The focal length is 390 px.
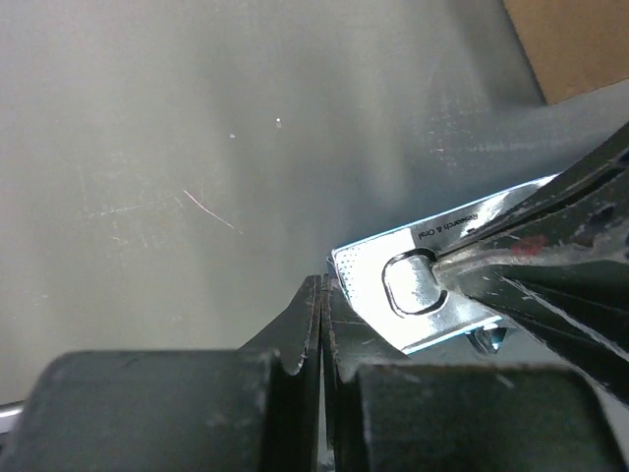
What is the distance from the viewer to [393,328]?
13.9 cm

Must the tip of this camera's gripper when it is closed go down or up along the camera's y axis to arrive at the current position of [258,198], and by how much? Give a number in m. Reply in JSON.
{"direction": "up", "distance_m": 0.036}

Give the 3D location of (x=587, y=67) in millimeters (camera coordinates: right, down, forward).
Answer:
(102, -64, 144)

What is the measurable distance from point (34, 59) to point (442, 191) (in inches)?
7.31

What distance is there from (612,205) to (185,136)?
154mm

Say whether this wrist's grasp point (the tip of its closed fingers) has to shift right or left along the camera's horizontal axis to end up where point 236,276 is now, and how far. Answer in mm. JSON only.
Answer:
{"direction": "left", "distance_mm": 39}

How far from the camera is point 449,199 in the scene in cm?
17.8

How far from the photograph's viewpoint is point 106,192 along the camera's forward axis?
0.167 meters

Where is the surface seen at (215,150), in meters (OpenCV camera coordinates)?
(-0.046, -0.038, 0.169)

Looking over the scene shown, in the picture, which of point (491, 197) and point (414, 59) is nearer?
point (491, 197)

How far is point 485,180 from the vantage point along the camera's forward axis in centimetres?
17.8

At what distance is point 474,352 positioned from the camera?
18.4 cm

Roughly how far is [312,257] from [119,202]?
0.089 metres

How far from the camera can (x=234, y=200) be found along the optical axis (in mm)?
171

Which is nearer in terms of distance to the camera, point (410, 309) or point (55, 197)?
point (410, 309)

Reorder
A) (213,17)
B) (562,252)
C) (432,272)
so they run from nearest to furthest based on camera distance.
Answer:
1. (562,252)
2. (432,272)
3. (213,17)

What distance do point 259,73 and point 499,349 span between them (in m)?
0.171

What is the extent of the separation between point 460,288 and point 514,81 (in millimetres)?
108

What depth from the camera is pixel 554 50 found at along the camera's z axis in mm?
154

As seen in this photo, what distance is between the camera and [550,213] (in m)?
0.086

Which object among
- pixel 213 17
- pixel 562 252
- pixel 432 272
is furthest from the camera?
pixel 213 17

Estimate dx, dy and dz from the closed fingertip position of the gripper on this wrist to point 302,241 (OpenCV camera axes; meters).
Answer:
(-0.009, -0.017, 0.026)

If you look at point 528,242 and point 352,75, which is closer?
point 528,242

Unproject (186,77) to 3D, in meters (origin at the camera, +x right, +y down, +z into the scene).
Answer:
(-0.058, -0.069, 0.165)

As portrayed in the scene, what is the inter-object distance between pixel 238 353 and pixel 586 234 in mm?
65

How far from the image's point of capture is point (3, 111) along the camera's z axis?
162 millimetres

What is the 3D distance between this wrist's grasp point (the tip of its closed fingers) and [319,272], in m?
0.028
